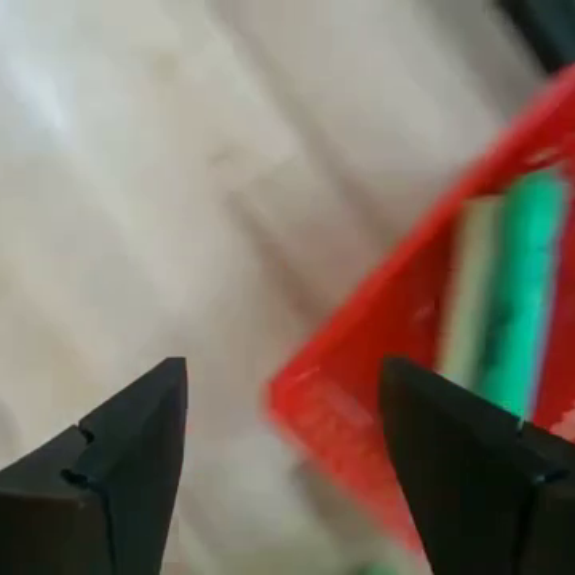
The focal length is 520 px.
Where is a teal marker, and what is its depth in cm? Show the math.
Position in the image: (534, 213)
Endpoints: (494, 288), (551, 296)
Span in pixels = sqrt((551 - 494)^2 + (296 - 288)^2) = 58 px
True span ≈ 1.9 cm
Depth = focal length * true span / span in pixels = 520 * 1.9 / 58 = 17.0 cm
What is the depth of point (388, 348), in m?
0.215
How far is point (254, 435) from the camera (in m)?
0.220
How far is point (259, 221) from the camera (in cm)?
21.9
